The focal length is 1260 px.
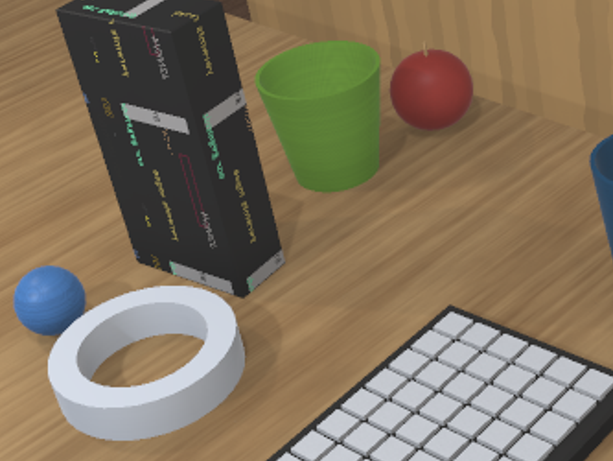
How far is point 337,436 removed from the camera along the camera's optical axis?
25.21 inches

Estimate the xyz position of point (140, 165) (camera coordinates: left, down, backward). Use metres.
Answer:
(0.101, -0.040, -0.777)

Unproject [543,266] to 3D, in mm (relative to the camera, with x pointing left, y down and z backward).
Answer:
(-144, 22, -754)

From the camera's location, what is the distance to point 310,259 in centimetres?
80.9

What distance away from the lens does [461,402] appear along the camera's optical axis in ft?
2.123

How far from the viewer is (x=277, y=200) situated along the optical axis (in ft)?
2.879

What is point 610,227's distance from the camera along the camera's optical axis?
70.2cm

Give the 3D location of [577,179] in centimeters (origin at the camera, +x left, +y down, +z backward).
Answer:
(-18.0, -3.4, -82.7)

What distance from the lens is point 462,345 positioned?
26.79 inches

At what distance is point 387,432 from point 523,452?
0.074m

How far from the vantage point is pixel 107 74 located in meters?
0.748

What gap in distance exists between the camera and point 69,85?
109.9cm

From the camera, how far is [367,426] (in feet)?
2.105
